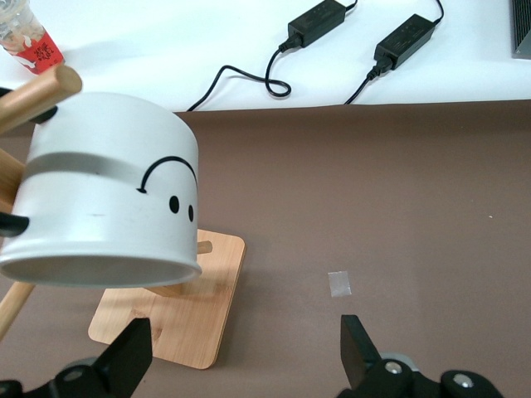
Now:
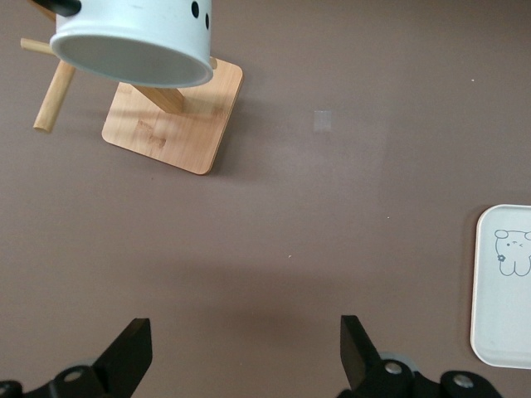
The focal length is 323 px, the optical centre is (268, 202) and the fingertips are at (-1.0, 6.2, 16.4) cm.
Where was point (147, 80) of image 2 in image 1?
[125, 282]
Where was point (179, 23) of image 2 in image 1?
[153, 224]
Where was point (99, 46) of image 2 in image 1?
[55, 263]
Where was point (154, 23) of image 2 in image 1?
[120, 231]
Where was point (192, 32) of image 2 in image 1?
[171, 230]
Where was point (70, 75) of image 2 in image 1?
[27, 293]
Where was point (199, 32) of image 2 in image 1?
[180, 228]
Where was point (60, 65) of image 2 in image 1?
[14, 285]
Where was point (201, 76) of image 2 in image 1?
[188, 273]
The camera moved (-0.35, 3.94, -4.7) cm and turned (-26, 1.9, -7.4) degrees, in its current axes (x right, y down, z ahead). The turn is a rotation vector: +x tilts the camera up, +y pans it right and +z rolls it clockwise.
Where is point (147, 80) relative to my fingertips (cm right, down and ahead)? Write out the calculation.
Match in image 1: (125, 282)
Lens distortion: small
With the camera's turn undone = (125, 282) rotated by (26, -1.9, 7.4) degrees = (111, 113)
Disparity in x = 111 - 147 = -36 px
Pixels from centre = 111 - 268 = -157 px
Depth = (focal length * move right - pixels from centre * move ahead) / disparity = (323 * (-0.35) - (-157) * (-4.7)) / (-36) = (-113.05 - 737.9) / (-36) = -850.95 / (-36) = 23.6 cm
Right of the camera = (x - centre x) * depth / focal length = (147 - 268) * 23.6 / 323 = -8.8 cm
Down from the camera = (y - centre y) * depth / focal length = (80 - 202) * 23.6 / 323 = -8.9 cm
Offset = (right, down, depth) - fingertips = (-8.8, -8.9, 23.6) - (-1.0, 6.2, 16.4) = (-7.8, -15.1, 7.2) cm
Between the fingers? no
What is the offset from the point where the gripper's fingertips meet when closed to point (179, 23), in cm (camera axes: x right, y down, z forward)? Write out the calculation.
Match in image 1: (153, 224)
Lens distortion: small
With the camera's turn undone = (153, 224) rotated by (26, -1.9, 7.4) degrees = (138, 52)
Disparity in x = 138 - 179 = -41 px
Pixels from centre = 138 - 268 = -130 px
Depth = (focal length * move right - pixels from centre * move ahead) / disparity = (323 * (-0.35) - (-130) * (-4.7)) / (-41) = (-113.05 - 611) / (-41) = -724.05 / (-41) = 17.7 cm
Right of the camera = (x - centre x) * depth / focal length = (179 - 268) * 17.7 / 323 = -4.9 cm
Down from the camera = (y - centre y) * depth / focal length = (23 - 202) * 17.7 / 323 = -9.8 cm
Offset = (right, down, depth) - fingertips = (-4.9, -9.8, 17.7) - (-1.0, 6.2, 16.4) = (-3.9, -16.0, 1.3) cm
Between the fingers? no
